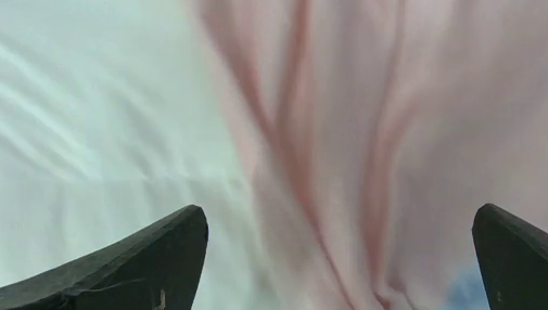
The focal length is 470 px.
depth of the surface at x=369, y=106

Close to 18.7cm.

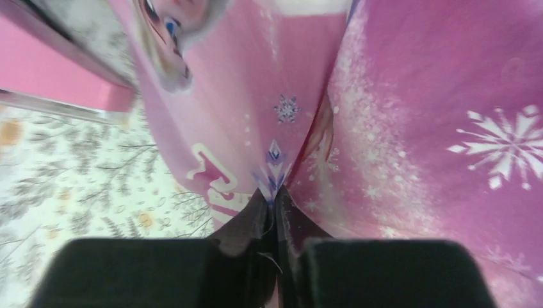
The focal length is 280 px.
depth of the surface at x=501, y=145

Close to 19.3cm.

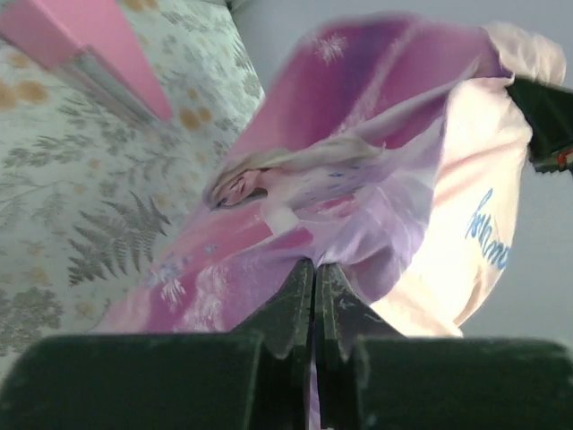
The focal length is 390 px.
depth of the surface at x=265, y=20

Close to 85.8cm.

